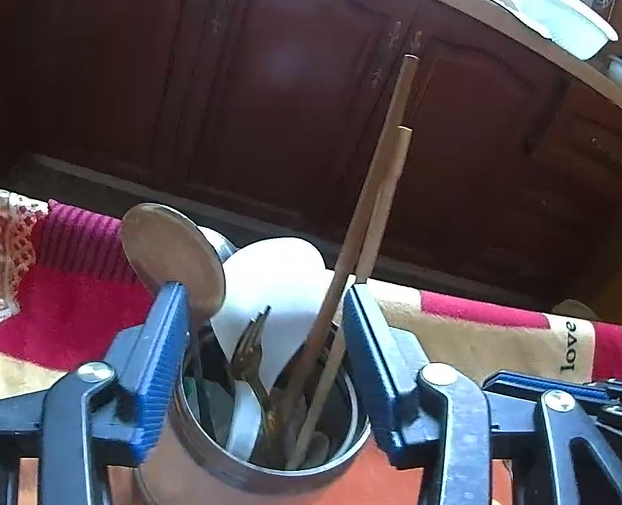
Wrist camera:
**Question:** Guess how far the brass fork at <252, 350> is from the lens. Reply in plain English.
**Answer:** The camera is 161mm from the brass fork at <252, 350>.

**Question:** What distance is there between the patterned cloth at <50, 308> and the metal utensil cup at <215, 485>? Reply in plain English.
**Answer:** 192mm

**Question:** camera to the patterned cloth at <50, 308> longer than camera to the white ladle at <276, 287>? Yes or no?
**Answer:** yes

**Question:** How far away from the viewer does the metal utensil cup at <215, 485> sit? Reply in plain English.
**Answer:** Roughly 136mm from the viewpoint.

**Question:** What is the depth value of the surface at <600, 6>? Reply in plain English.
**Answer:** The depth is 974mm.

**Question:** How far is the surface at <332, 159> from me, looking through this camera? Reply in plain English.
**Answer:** The camera is 975mm from the surface at <332, 159>.

